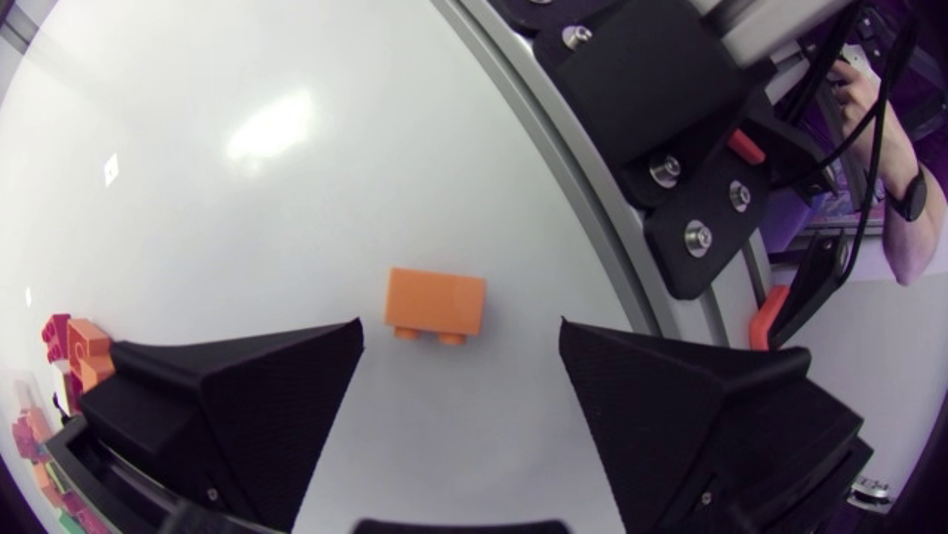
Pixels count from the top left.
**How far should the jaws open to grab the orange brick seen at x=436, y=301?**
Roughly 19mm.

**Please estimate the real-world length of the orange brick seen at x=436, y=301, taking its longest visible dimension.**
Roughly 31mm.

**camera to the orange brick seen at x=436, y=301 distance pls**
Roughly 107mm.

